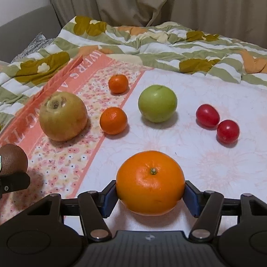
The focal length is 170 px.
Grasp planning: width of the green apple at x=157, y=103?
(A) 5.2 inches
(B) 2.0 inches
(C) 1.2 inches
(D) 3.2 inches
B

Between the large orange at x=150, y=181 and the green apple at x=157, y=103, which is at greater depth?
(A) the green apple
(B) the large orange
A

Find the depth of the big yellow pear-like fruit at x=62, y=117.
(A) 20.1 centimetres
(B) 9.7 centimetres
A

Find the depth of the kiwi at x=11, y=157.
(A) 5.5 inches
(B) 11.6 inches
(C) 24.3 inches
A

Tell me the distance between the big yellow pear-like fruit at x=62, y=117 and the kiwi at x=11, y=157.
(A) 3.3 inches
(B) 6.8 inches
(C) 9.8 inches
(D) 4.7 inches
A

